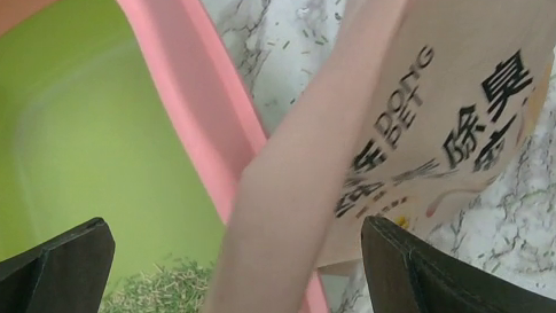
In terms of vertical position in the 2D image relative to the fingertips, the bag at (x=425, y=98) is further up.
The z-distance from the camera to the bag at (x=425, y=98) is 142 mm.
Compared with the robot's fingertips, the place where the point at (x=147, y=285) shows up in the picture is lower.
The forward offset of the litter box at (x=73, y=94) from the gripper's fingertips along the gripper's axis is 263 mm.
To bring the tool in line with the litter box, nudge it left.
